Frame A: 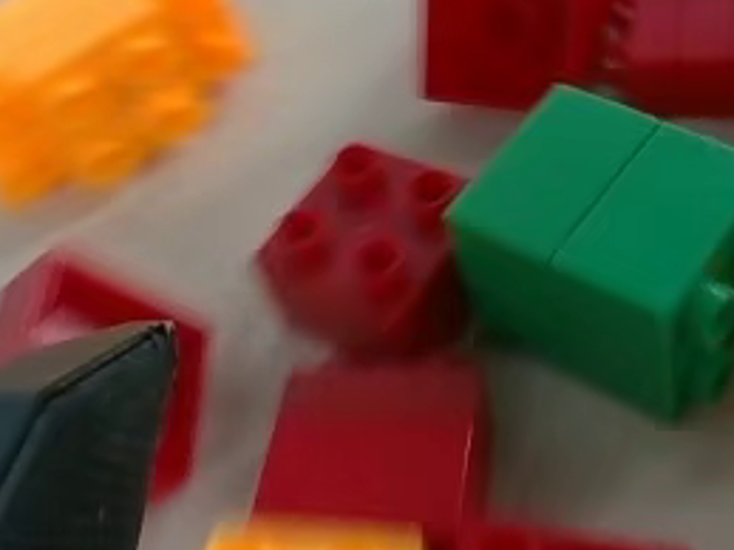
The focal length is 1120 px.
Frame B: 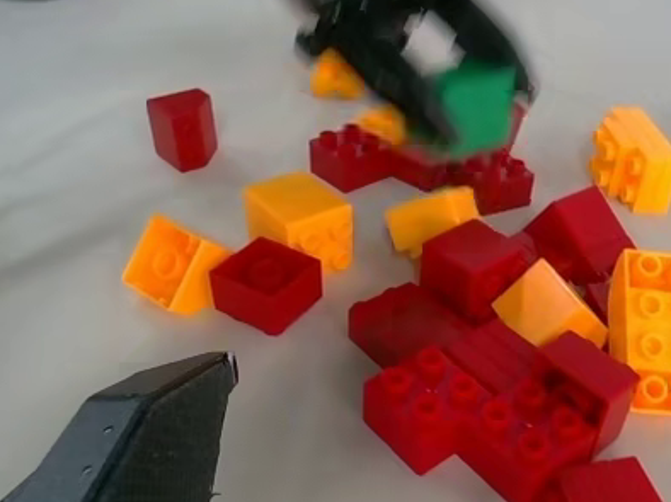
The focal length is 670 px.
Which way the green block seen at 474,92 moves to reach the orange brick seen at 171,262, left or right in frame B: left.
